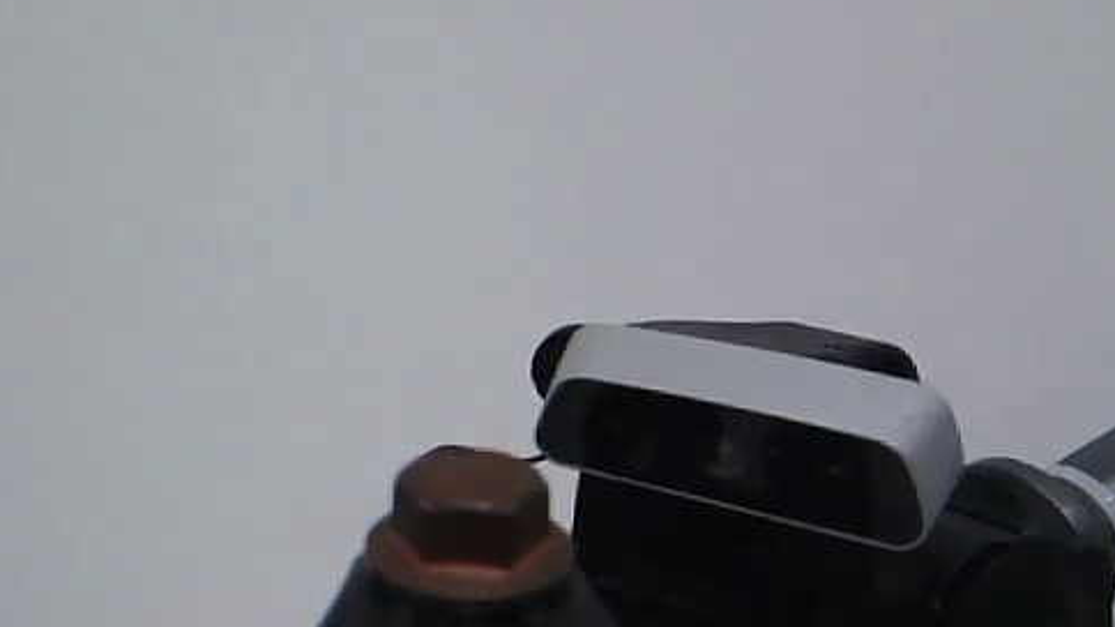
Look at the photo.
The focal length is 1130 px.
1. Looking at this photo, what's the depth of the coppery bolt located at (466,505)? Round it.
11 cm
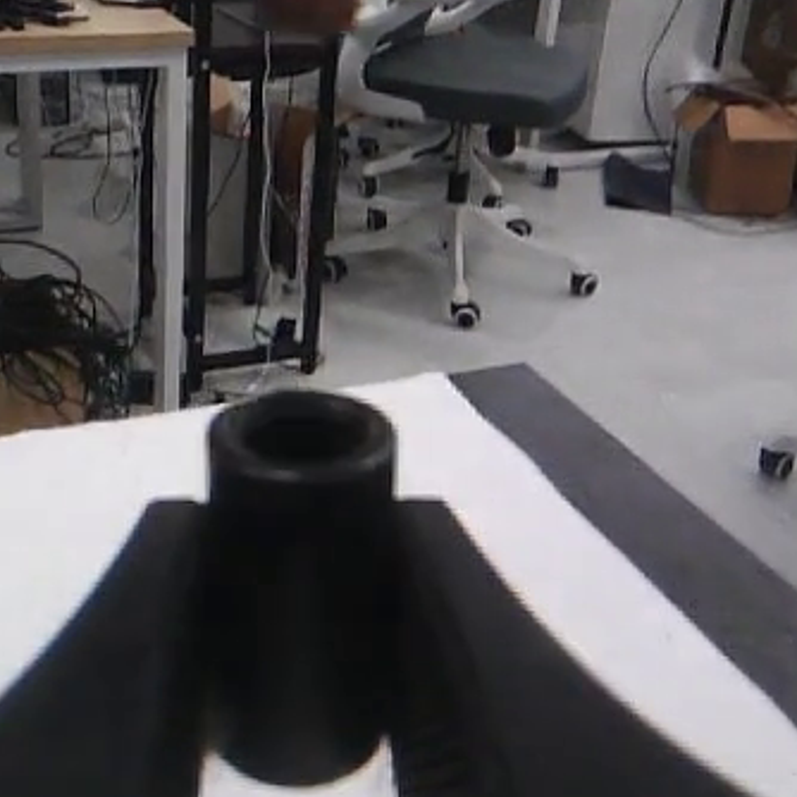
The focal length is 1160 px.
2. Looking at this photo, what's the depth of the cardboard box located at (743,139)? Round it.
325 cm
